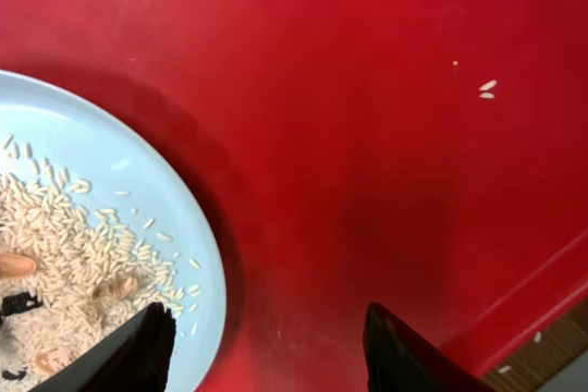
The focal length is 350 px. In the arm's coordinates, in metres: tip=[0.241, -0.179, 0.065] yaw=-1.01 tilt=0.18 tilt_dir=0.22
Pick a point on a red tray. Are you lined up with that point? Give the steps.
Red tray: at (404, 194)
Going straight down, the gripper lands at: (256, 223)
Offset right in the picture ~ 0.070 m
Offset up in the picture ~ 0.014 m
Picture right, in the arm's axes = (cos(yaw), sin(yaw)) = (cos(-1.01), sin(-1.01)) = (0.532, -0.847)
Picture up, in the arm's axes = (-sin(yaw), cos(yaw)) = (0.847, 0.532)
Move = offset right * picture right + offset up * picture up = 0.070 * (0.532, -0.847) + 0.014 * (0.847, 0.532) = (0.049, -0.052) m
New position = tip + move = (0.241, -0.179) + (0.049, -0.052) = (0.290, -0.231) m
Length of the move = sqrt(0.049**2 + (-0.052)**2) = 0.071 m
Lined up (within 0.02 m)? 0.071 >= 0.02, so no
